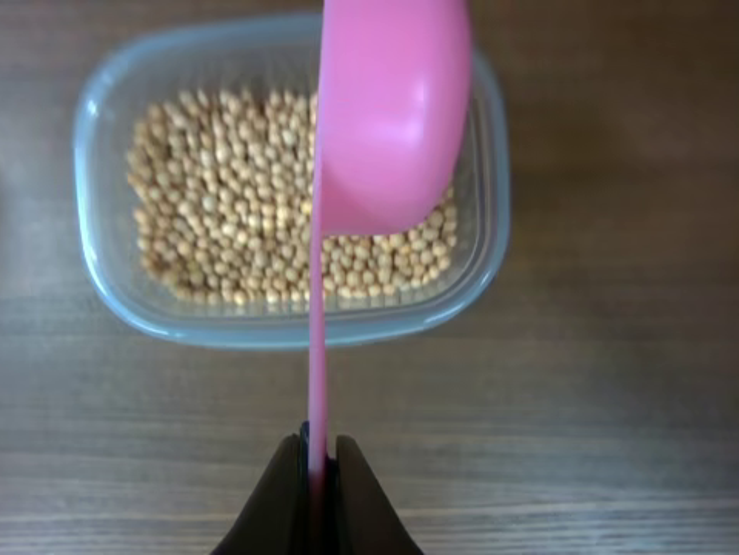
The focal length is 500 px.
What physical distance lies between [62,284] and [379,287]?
16.7cm

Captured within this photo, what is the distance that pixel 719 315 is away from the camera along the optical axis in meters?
0.272

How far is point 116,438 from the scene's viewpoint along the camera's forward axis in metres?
0.251

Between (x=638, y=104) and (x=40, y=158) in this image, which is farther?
(x=638, y=104)

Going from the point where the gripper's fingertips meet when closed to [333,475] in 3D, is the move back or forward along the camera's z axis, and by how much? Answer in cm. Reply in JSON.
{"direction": "back", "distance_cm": 1.8}

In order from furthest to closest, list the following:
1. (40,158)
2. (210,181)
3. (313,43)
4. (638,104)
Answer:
(638,104)
(40,158)
(210,181)
(313,43)

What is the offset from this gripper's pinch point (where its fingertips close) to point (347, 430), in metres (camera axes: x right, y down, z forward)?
(-0.002, 0.045, 0.166)

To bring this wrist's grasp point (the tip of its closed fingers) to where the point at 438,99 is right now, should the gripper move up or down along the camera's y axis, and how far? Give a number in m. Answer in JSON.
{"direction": "up", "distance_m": 0.073}

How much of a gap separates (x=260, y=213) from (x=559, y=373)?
0.172 metres

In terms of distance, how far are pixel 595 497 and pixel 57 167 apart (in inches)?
12.94

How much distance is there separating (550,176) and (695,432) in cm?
15.2

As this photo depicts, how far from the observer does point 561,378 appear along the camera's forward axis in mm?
267

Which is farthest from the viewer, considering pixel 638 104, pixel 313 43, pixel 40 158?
pixel 638 104

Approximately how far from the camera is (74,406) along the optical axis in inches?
9.79

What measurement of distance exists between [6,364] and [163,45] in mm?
189

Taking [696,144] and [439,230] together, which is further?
[696,144]

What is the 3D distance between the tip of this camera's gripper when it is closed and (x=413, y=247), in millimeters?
136

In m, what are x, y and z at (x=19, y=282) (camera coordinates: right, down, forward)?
(-0.185, 0.003, 0.245)

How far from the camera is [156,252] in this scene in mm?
205

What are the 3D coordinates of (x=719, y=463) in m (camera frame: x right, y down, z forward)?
(0.179, 0.096, 0.274)

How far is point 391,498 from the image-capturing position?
0.862 feet

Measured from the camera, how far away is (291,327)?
187 mm

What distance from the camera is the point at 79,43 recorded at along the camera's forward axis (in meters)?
0.244

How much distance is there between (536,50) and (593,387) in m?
0.175

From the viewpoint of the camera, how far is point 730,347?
273 mm

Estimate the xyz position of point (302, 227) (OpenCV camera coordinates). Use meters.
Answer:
(-0.031, -0.023, 0.226)
